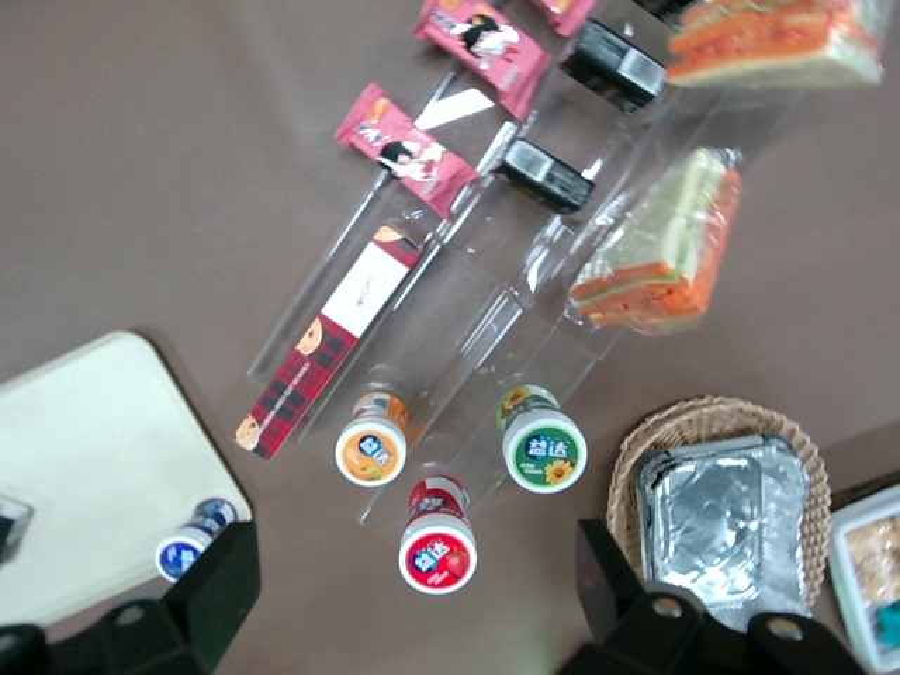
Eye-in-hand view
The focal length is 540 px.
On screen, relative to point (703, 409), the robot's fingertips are lower.
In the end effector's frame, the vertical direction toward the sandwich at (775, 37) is up.
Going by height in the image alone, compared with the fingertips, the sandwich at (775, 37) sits higher.
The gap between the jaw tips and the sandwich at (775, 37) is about 34.1 centimetres.
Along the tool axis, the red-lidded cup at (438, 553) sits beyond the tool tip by 20.7 centimetres.
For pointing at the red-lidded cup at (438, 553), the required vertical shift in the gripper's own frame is down.
